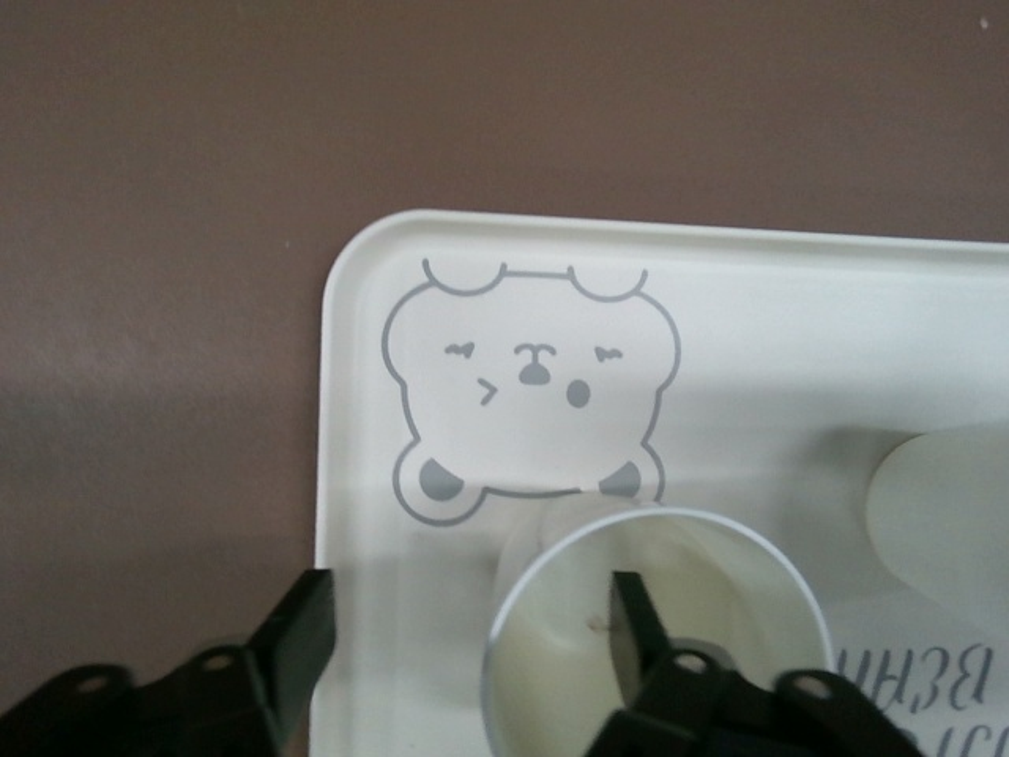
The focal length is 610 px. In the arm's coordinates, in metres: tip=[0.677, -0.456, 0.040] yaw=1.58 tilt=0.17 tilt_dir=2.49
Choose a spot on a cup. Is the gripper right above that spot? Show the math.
Cup: pixel (722, 587)
Where the gripper would land: (471, 616)
Offset right in the image ≈ 0.077 m
Offset up in the image ≈ 0.000 m
Image right, in the arm's axes = (cos(yaw), sin(yaw)) = (cos(1.58), sin(1.58)) = (-0.009, 1.000)
Image up, in the arm's axes = (-sin(yaw), cos(yaw)) = (-1.000, -0.009)
Move = offset right · image right + offset up · image up = 0.077 · (-0.009, 1.000) + 0.000 · (-1.000, -0.009) = (-0.001, 0.077) m
Target = tip + move = (0.677, -0.456) + (-0.001, 0.077) = (0.676, -0.379) m
Length of the move = √((-0.001)² + 0.077²) = 0.077 m
Lined up (within 0.02 m)? 0.077 ≥ 0.02, so no
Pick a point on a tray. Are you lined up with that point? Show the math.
Tray: pixel (737, 374)
Where the gripper would land: (471, 616)
Offset right in the image ≈ 0.098 m
Offset up in the image ≈ 0.067 m
Image right, in the arm's axes = (cos(yaw), sin(yaw)) = (cos(1.58), sin(1.58)) = (-0.009, 1.000)
Image up, in the arm's axes = (-sin(yaw), cos(yaw)) = (-1.000, -0.009)
Move = offset right · image right + offset up · image up = 0.098 · (-0.009, 1.000) + 0.067 · (-1.000, -0.009) = (-0.068, 0.097) m
Target = tip + move = (0.677, -0.456) + (-0.068, 0.097) = (0.609, -0.359) m
Length of the move = √((-0.068)² + 0.097²) = 0.118 m
Lined up (within 0.02 m)? 0.118 ≥ 0.02, so no
